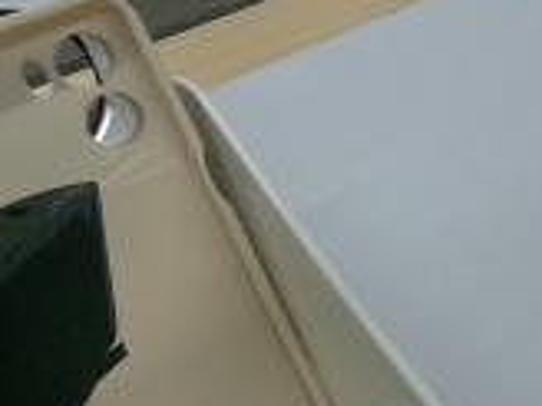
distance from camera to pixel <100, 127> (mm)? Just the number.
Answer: 243
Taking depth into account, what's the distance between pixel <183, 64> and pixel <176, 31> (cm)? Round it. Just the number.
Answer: 133
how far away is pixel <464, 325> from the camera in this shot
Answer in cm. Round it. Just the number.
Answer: 28
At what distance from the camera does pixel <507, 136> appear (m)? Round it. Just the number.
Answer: 0.35
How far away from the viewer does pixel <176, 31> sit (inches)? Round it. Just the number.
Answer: 69
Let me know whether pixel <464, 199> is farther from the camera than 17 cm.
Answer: yes
